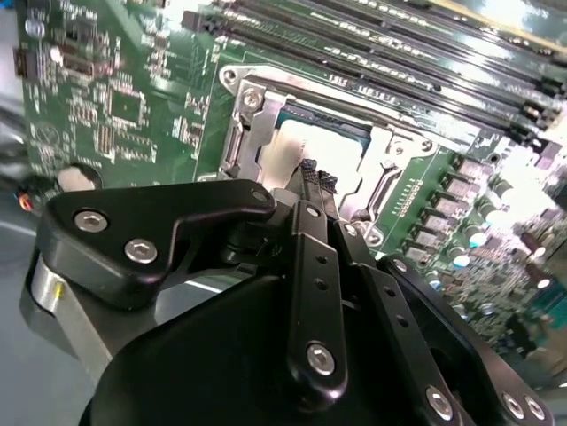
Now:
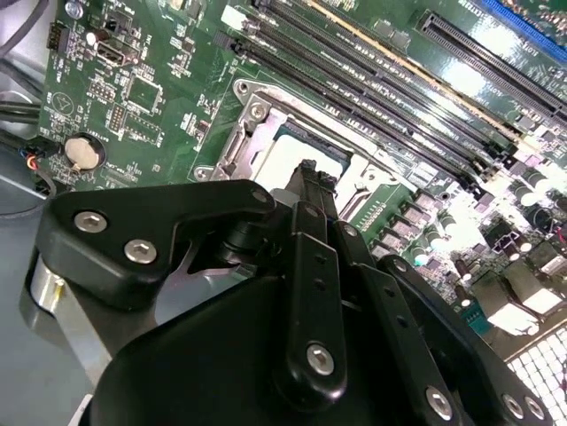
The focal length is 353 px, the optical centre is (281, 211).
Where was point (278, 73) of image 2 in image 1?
[267, 49]
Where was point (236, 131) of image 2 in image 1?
[232, 127]
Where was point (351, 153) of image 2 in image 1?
[369, 128]
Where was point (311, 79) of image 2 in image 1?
[306, 48]
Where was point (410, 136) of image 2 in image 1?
[438, 92]
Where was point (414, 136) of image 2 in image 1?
[442, 91]
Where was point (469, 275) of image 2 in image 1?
[543, 249]
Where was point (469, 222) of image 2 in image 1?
[530, 184]
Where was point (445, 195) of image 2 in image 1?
[494, 157]
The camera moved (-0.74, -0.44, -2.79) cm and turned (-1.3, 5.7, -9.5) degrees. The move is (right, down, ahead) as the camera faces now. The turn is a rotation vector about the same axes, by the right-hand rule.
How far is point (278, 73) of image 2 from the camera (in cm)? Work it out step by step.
Same point in image 1: (267, 49)
Lens distortion: small
Corrected for the turn = (267, 49) rotated by (1.3, -5.7, 9.5) degrees = (260, 35)
Parallax in y = 35 - 73 = -38 px
Pixels from centre = 35 - 211 = -176 px
Depth = (focal length * move down - pixels from centre * move ahead) / parallax = (353 * (-0.44) - (-176) * (-2.79)) / (-38) = (-155.32 - 491.04) / (-38) = -646.36 / (-38) = 17.0 cm
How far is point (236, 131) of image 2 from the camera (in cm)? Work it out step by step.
Same point in image 1: (232, 127)
Lens distortion: small
Corrected for the turn = (232, 127) rotated by (1.3, -5.7, 9.5) degrees = (211, 107)
Parallax in x = 211 - 236 = -25 px
Pixels from centre = 211 - 281 = -70 px
Depth = (focal length * move right - pixels from centre * move ahead) / parallax = (353 * (-0.74) - (-70) * (-2.79)) / (-25) = (-261.22 - 195.3) / (-25) = -456.52 / (-25) = 18.3 cm
